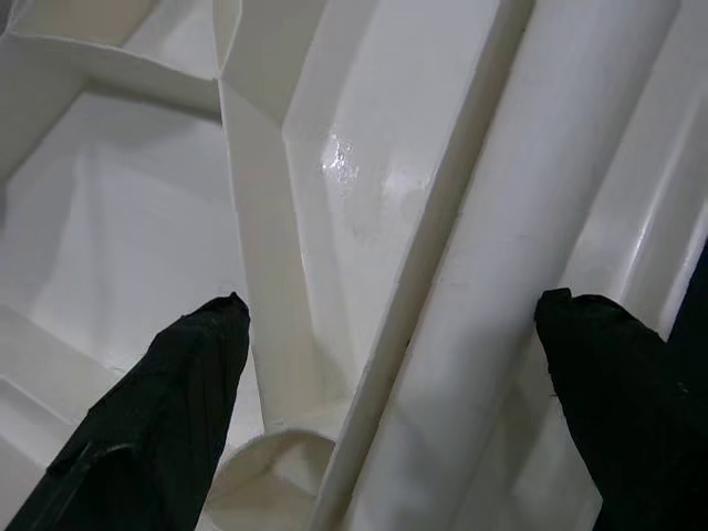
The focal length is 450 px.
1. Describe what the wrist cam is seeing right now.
Two black gripper fingers reach in from the bottom left and the right side. Between and behind them are glossy white molded surfaces with recessed compartments, plus a long white cylindrical piece running diagonally. There's also a round recess near the bottom.
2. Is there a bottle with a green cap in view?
No, none visible
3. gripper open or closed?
Open, fingers spread apart
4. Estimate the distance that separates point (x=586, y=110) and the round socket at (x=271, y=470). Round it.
12 cm
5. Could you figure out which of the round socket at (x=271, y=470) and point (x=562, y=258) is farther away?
the round socket at (x=271, y=470)
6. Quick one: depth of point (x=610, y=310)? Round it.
8 cm
